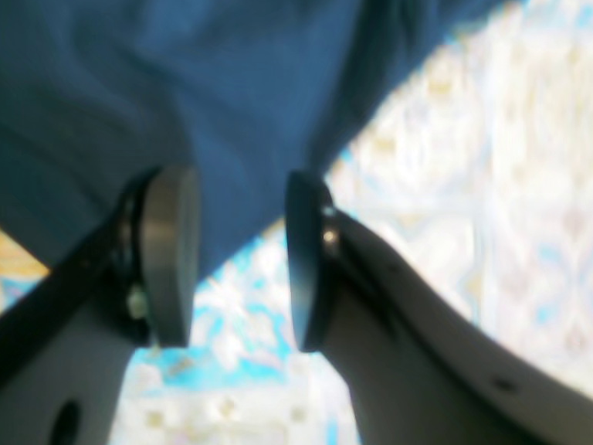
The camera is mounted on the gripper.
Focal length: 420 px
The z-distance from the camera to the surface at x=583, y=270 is 0.242 metres.
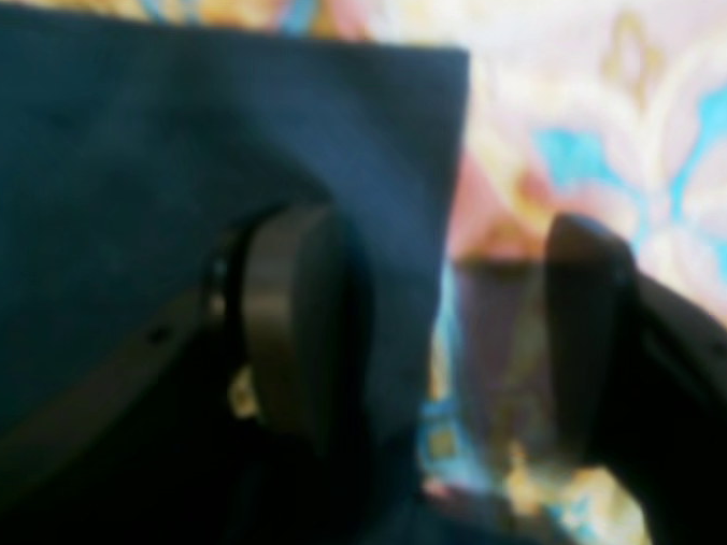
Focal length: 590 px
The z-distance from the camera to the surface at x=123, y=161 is 0.112 metres.
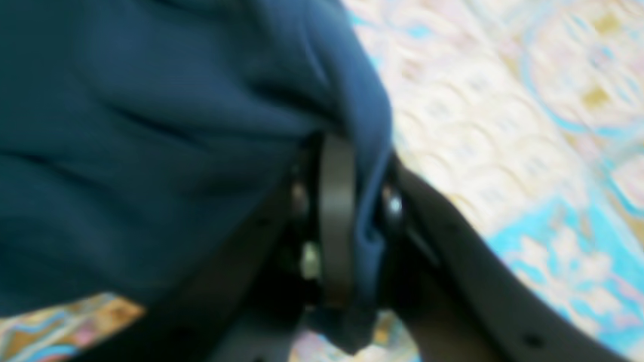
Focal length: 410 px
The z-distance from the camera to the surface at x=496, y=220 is 0.215 metres.
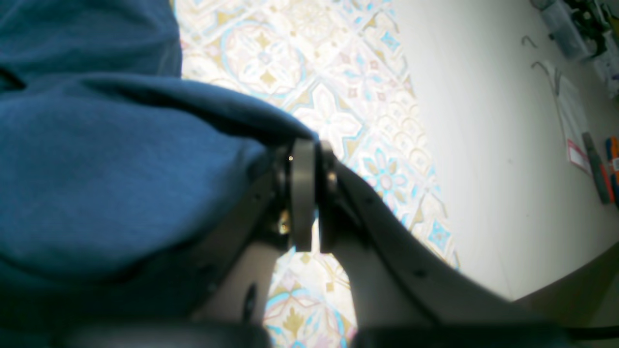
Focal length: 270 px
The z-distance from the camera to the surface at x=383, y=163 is 0.295 metres.
